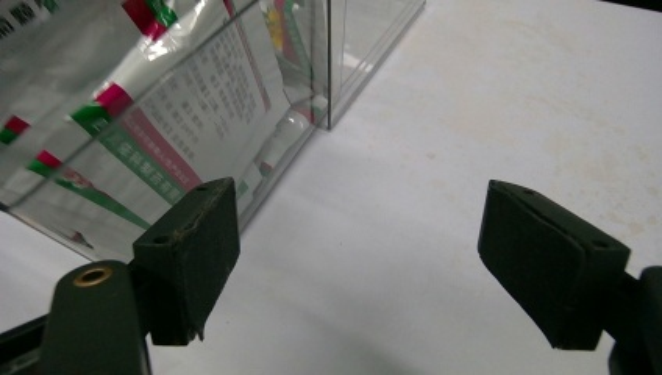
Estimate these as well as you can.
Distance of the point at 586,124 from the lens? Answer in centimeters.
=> 22.6
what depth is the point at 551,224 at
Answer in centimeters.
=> 7.3
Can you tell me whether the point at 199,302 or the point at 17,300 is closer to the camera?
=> point at 199,302
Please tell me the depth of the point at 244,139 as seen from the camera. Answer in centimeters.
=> 14.1
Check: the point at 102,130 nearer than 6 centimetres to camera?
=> no
